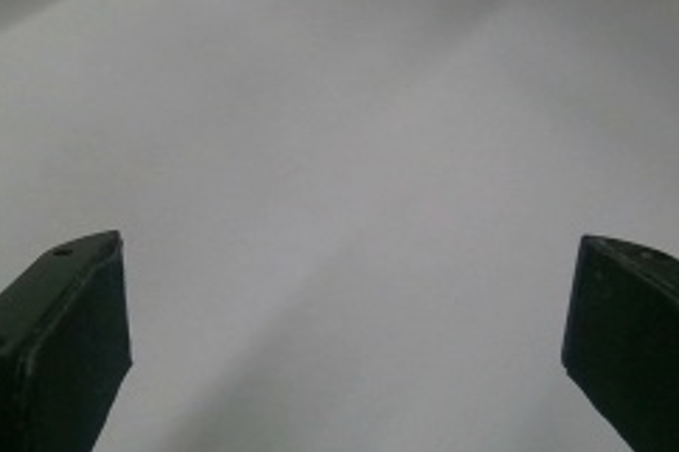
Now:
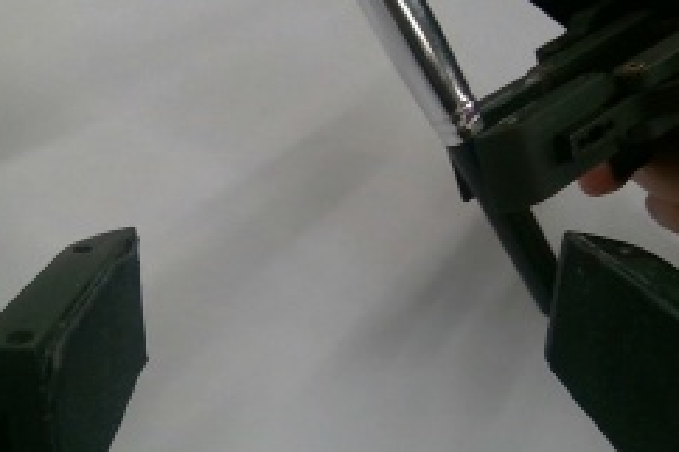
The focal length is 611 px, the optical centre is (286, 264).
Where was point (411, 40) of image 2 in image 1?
out of view
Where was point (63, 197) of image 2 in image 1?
out of view
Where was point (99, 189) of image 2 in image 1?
out of view
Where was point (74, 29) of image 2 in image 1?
out of view
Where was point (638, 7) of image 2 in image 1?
out of view
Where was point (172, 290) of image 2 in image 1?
[320, 25]
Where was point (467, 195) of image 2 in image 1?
moved
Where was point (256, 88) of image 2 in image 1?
out of view
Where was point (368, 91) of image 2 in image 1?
out of view
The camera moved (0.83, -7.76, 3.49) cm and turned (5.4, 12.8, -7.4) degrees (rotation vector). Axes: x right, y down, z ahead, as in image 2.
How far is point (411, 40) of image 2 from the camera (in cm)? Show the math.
Match in image 1: out of view, so can't triangulate
Estimated depth ≈ 14.2 cm
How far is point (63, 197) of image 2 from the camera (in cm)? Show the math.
Match in image 1: out of view, so can't triangulate
Estimated depth ≈ 20.2 cm
